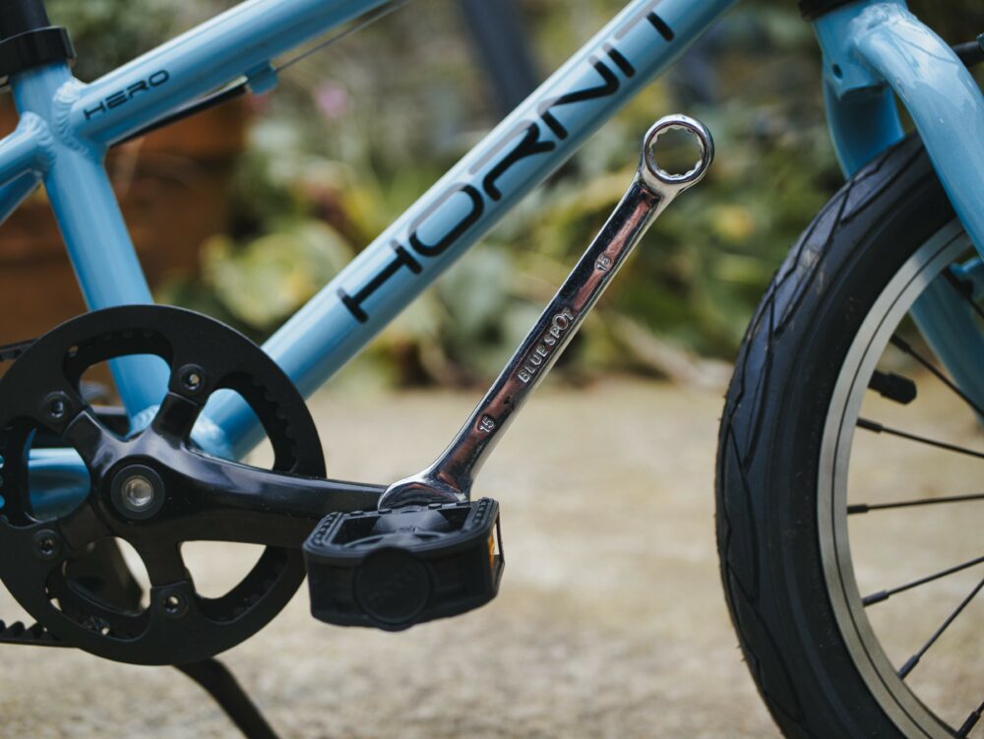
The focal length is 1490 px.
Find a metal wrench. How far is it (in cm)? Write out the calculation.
Location: (556, 324)
Edges: (423, 504), (701, 123)
Size in pixels = sqrt((701 - 423)^2 + (504 - 123)^2) = 472 px
Physical size ≈ 17.8 cm
Depth = focal length * physical size / size in pixels = 1490 * 17.8 / 472 = 56.2 cm
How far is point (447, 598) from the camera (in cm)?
51.1
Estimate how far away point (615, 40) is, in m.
0.601
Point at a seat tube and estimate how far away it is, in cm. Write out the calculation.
Location: (91, 224)
Edges: (37, 68), (150, 407)
Size in pixels = sqrt((150 - 37)^2 + (407 - 68)^2) = 357 px
Physical size ≈ 14.7 cm
Depth = focal length * physical size / size in pixels = 1490 * 14.7 / 357 = 61.4 cm
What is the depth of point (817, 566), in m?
0.549
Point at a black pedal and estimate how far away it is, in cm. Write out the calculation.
Location: (404, 563)
Edges: (308, 581), (501, 547)
Size in pixels = sqrt((501 - 308)^2 + (581 - 547)^2) = 196 px
Physical size ≈ 6.7 cm
Depth = focal length * physical size / size in pixels = 1490 * 6.7 / 196 = 50.9 cm
